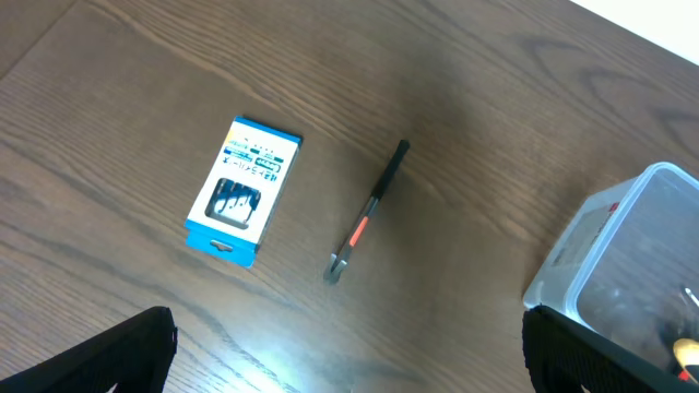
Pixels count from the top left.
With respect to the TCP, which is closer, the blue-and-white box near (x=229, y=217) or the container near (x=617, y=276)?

the blue-and-white box

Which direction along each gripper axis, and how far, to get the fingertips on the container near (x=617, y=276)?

right by 30.8 cm, then down by 19.0 cm, then forward by 25.4 cm

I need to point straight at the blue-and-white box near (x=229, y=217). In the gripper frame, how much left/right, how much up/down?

left by 12.7 cm, then down by 11.1 cm

